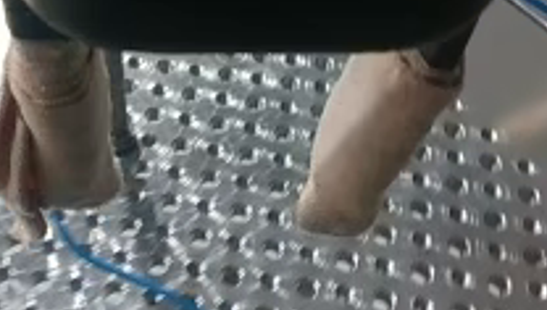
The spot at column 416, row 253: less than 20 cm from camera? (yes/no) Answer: no
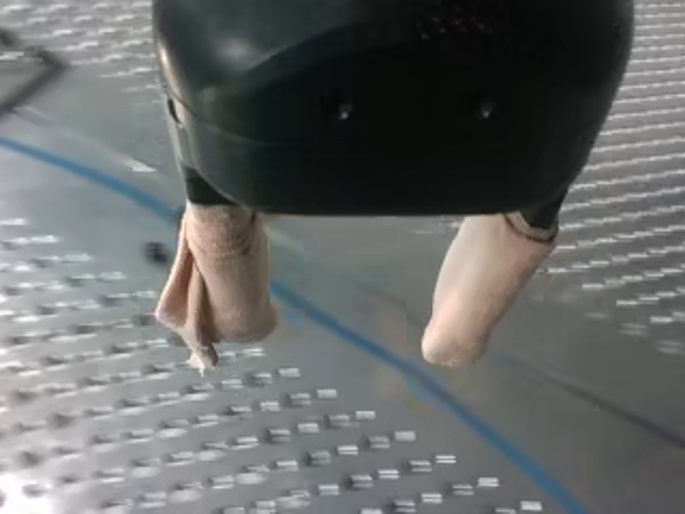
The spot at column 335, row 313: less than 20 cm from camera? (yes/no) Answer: no
